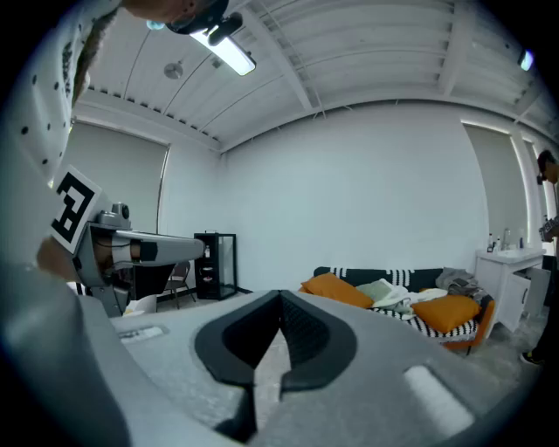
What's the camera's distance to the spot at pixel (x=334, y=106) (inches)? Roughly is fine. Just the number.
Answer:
51
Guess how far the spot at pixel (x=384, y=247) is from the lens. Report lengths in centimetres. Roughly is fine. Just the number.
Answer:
113
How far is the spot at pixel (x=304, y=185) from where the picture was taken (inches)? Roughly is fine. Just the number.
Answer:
63
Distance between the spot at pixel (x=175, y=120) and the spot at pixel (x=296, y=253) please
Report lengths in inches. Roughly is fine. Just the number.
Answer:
110
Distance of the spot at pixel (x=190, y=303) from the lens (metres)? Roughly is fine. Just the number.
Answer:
1.44
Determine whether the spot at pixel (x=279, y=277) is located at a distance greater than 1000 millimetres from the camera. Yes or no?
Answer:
yes
